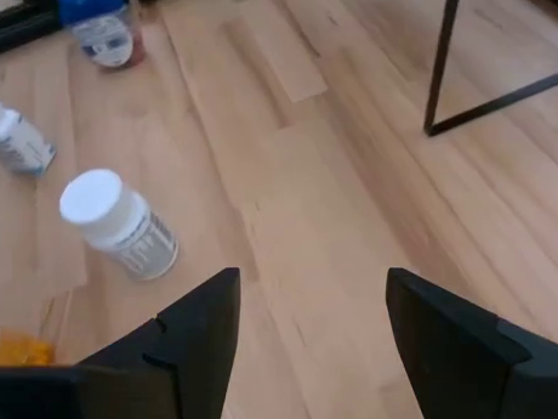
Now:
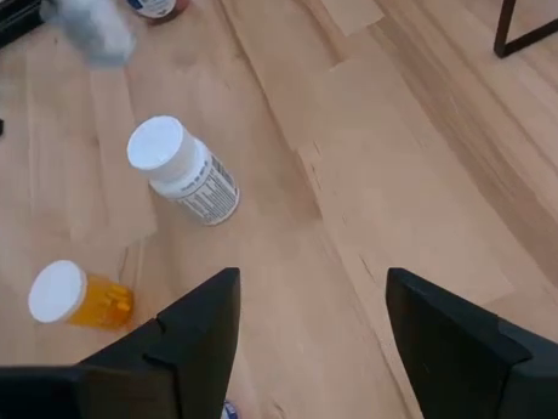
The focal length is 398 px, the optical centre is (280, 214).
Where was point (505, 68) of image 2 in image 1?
[433, 147]
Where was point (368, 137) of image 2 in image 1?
[307, 201]
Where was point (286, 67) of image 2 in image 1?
[235, 127]
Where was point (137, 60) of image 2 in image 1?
[85, 107]
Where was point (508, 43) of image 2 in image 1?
[435, 124]
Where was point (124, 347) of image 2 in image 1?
on the gripper
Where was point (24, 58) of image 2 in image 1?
out of view
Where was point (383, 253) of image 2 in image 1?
[317, 317]
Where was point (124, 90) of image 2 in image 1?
[69, 134]
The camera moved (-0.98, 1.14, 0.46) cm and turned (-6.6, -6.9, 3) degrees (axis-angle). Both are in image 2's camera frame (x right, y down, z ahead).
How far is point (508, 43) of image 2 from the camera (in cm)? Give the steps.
In image 1: (435, 124)
Lens distortion: small
Without the rotation = (435, 124) rotated by (6.6, 6.9, -3) degrees = (493, 57)
Shift in x = 493 − 508 = -15 px
Pixels from centre = 493 − 280 = 213 px
Depth = (focal length × move right − pixels from centre × move ahead) ÷ shift = (398 × (-0.98) − 213 × 0.46) ÷ (-15) = (-390.04 − 97.98) ÷ (-15) = -488.02 ÷ (-15) = 32.5 cm
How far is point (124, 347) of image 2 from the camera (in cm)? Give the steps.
In image 1: it moves with the camera, so can't triangulate
Depth ≈ 6.3 cm
